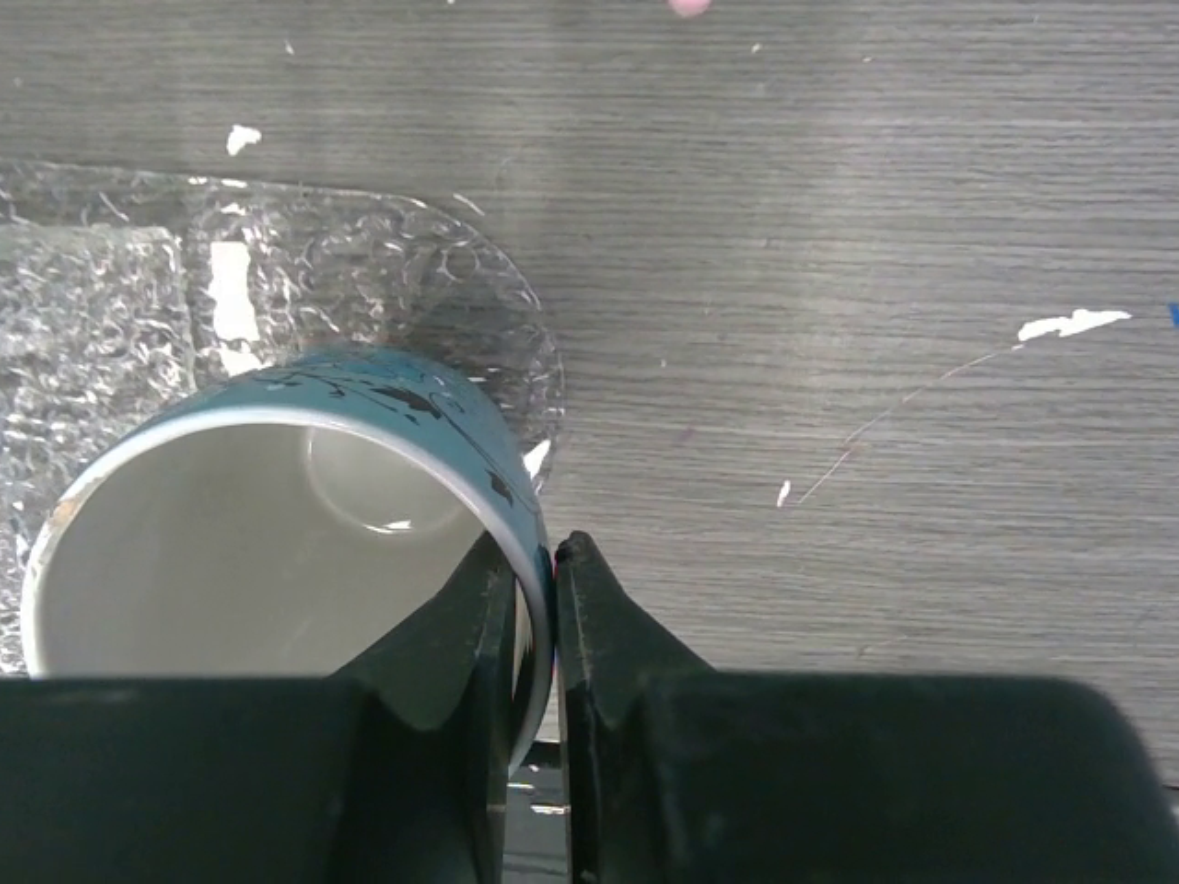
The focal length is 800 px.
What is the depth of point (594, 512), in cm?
24.7
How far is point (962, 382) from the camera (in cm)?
22.6
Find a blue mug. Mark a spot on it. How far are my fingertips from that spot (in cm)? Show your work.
Where the fingertips would meet: at (532, 549), depth: about 14.9 cm
Blue mug: at (279, 516), depth: about 19.8 cm
Forward = object depth - fingertip depth = 19.8 - 14.9 = 4.9 cm
Right of the fingertips: about -6.4 cm
Down from the fingertips: about -0.2 cm
Total distance = sqrt(forward^2 + right^2 + down^2) = sqrt(4.9^2 + (-6.4)^2 + (-0.2)^2) = 8.1 cm
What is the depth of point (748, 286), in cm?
22.2
